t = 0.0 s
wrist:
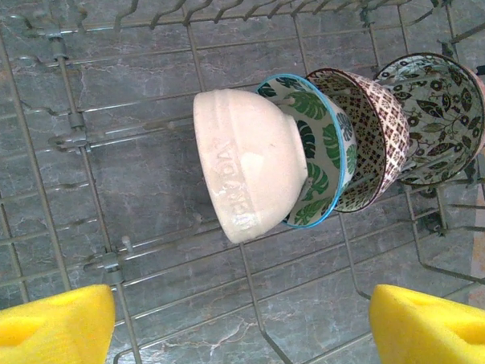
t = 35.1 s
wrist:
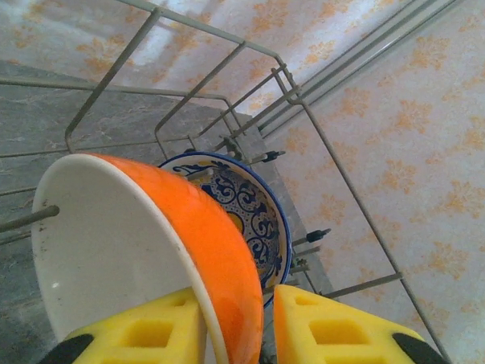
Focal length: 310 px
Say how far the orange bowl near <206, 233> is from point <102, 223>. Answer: 0.065 m
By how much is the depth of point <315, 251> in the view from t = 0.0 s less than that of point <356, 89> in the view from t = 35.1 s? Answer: 0.183 m
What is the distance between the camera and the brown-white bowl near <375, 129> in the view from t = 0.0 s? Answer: 0.224 m
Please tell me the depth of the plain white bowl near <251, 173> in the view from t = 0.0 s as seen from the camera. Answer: 0.187 m
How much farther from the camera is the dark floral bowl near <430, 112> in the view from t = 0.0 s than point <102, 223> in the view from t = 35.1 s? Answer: 0.181 m
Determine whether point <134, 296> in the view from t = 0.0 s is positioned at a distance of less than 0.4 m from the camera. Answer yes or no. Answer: Yes
